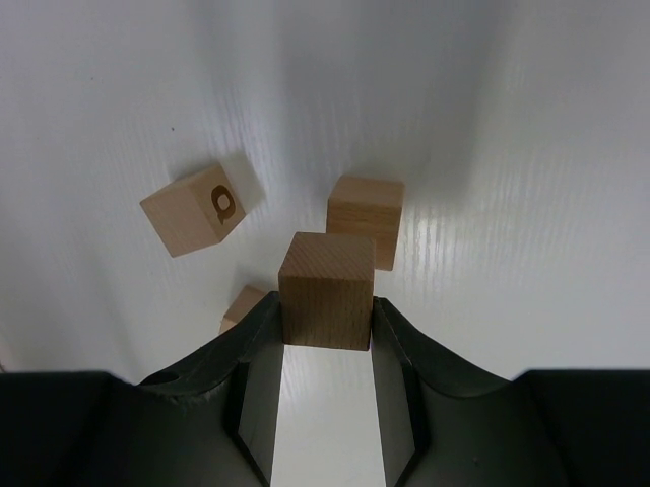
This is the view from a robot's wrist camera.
- the plain wood block at [325, 275] distance from lens: 0.12 m.
- the spot at pixel [613, 461] camera range: 0.03 m.
- depth of the spot at pixel [321, 401]: 0.26 m.
- the spot at pixel [413, 272] depth: 0.20 m.
- proximity winner the spot at pixel [440, 375] vs the spot at pixel [386, 169]: The spot at pixel [440, 375].
- farther one between the spot at pixel [633, 163] and the spot at pixel [183, 329]: The spot at pixel [183, 329].
- estimated 3D distance, the plain wood block at [325, 275] to the spot at pixel [440, 375]: 0.05 m.
